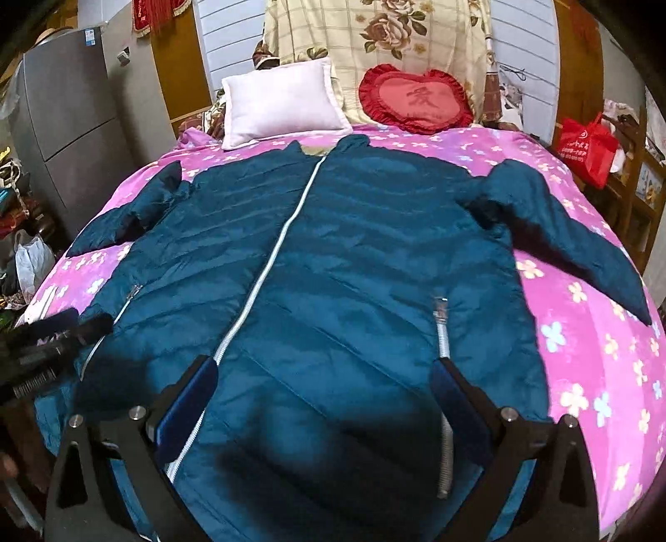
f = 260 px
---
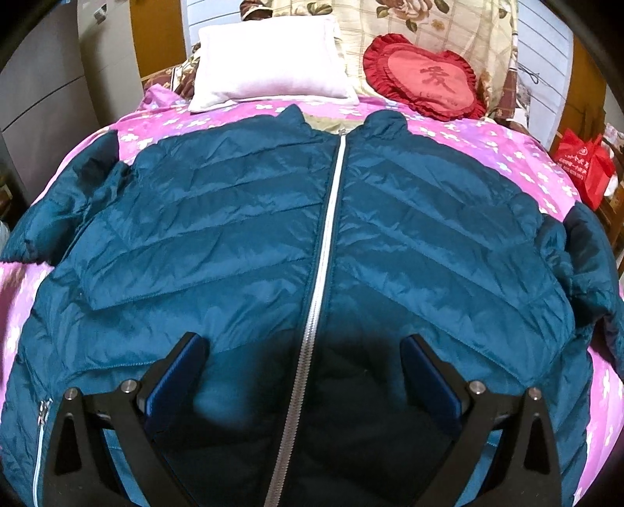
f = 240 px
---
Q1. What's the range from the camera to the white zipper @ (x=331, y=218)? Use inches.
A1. The depth is 7.1 inches.

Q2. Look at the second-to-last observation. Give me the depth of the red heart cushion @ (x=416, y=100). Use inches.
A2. Roughly 28.3 inches from the viewpoint.

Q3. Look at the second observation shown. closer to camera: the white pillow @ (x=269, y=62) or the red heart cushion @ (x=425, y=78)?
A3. Looks like the white pillow.

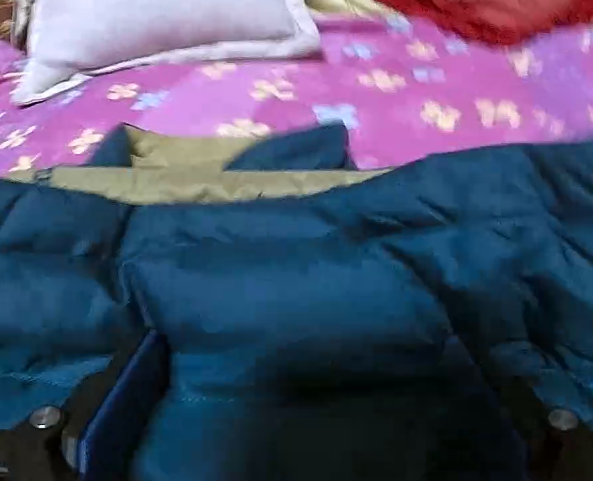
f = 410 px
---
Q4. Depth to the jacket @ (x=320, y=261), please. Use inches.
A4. 4.4 inches or so.

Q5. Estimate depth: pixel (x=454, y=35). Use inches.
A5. It's roughly 20.4 inches from the lens.

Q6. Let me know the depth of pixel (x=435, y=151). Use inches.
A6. The depth is 11.6 inches.

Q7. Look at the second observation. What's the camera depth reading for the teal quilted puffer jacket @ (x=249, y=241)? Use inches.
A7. The depth is 6.4 inches.

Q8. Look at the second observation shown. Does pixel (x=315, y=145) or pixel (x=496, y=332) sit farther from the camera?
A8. My answer is pixel (x=315, y=145).

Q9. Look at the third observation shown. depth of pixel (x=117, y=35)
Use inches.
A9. Pixel (x=117, y=35) sits about 17.1 inches away.

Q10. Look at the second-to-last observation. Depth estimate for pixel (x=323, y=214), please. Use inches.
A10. It's roughly 7.2 inches from the lens.

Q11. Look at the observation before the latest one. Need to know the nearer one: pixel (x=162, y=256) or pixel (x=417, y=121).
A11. That's pixel (x=162, y=256).

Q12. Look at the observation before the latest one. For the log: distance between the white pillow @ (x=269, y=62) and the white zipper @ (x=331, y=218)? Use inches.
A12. They're about 20.8 inches apart.

